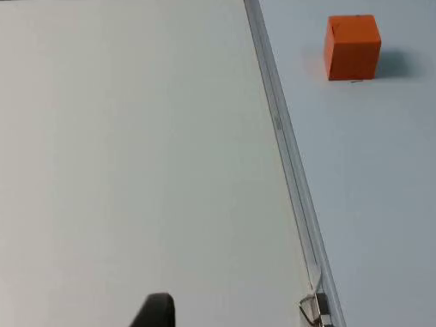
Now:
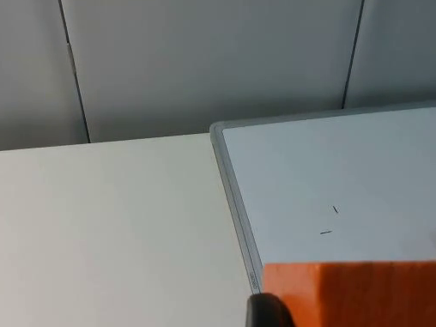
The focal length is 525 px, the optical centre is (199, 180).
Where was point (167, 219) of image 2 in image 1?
[194, 68]
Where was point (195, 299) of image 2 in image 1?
[219, 138]
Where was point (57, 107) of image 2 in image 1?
out of view
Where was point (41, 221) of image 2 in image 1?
[66, 65]
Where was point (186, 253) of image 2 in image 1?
[212, 99]
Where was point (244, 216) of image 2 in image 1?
[273, 66]
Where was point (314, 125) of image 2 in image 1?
out of view
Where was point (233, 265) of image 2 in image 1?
[260, 110]
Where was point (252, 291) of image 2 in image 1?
[278, 133]
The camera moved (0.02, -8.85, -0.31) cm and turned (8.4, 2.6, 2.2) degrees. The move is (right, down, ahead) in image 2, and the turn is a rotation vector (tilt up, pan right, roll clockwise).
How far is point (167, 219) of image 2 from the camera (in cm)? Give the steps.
In image 1: (194, 68)
Lens distortion: small
Corrected for the turn = (194, 68) rotated by (-8.4, -2.6, -2.2) degrees = (168, 147)
Shift in y = 147 − 219 = -72 px
Pixels from centre = 147 − 180 = -33 px
Depth = (focal length × move down − pixels from centre × move ahead) / shift = (525 × (-8.85) − (-33) × (-0.31)) / (-72) = (-4646.25 − 10.23) / (-72) = -4656.48 / (-72) = 64.7 cm
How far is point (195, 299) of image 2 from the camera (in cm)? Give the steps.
In image 1: (219, 138)
Lens distortion: small
Corrected for the turn = (219, 138) rotated by (-8.4, -2.6, -2.2) degrees = (195, 215)
Shift in y = 215 − 299 = -84 px
Pixels from centre = 215 − 180 = 35 px
Depth = (focal length × move down − pixels from centre × move ahead) / shift = (525 × (-8.85) − 35 × (-0.31)) / (-84) = (-4646.25 − (-10.85)) / (-84) = -4635.4 / (-84) = 55.2 cm
